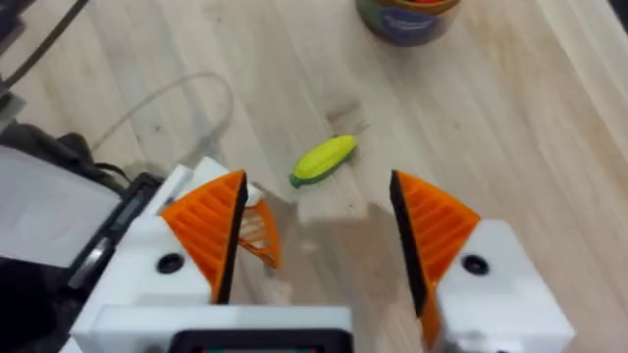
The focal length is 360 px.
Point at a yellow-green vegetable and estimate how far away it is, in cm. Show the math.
Position in the image: (324, 160)
Edge pixels: (290, 183), (355, 137)
Span in the image = √((355 - 290)² + (183 - 137)²) = 80 px
Real span ≈ 9.6 cm
Depth = focal length · real span / span in the image = 360 · 9.6 / 80 = 43.2 cm
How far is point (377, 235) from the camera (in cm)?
44.0
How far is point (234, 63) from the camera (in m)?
0.468
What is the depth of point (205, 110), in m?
0.459
